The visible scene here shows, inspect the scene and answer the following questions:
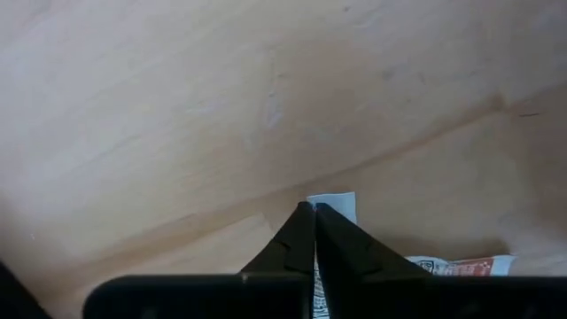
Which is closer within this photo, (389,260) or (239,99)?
(389,260)

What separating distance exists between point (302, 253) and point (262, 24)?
2.56 inches

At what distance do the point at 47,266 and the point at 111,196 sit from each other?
0.04m

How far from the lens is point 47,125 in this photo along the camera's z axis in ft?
0.31

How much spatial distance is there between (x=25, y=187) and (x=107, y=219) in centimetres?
3.0

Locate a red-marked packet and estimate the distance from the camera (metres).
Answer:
(461, 264), 0.104 metres

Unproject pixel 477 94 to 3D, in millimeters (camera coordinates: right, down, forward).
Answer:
(59, -21, 87)

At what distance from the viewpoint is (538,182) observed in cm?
9.5

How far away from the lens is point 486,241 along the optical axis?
102 millimetres

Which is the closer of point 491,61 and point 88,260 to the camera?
point 491,61

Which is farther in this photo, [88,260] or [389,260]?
[88,260]

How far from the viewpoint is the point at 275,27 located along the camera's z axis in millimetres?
84

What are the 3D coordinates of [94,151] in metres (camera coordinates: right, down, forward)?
(-0.065, -0.004, 0.096)

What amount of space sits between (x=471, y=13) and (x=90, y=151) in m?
0.13

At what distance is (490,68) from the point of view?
0.09 metres

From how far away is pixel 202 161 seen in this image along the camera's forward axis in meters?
0.10

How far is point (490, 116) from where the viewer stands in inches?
3.50

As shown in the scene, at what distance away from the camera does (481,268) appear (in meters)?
0.10
